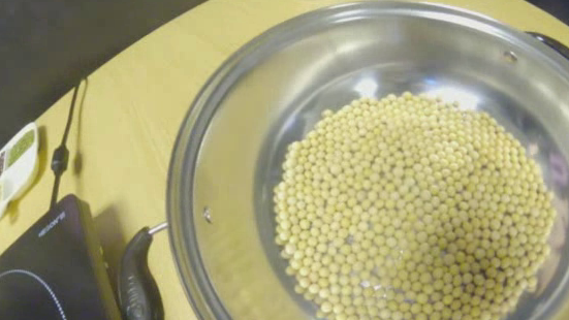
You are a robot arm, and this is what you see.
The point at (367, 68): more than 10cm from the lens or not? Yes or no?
yes
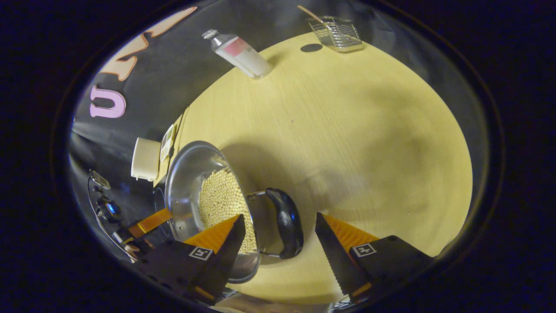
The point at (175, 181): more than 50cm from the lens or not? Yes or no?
no
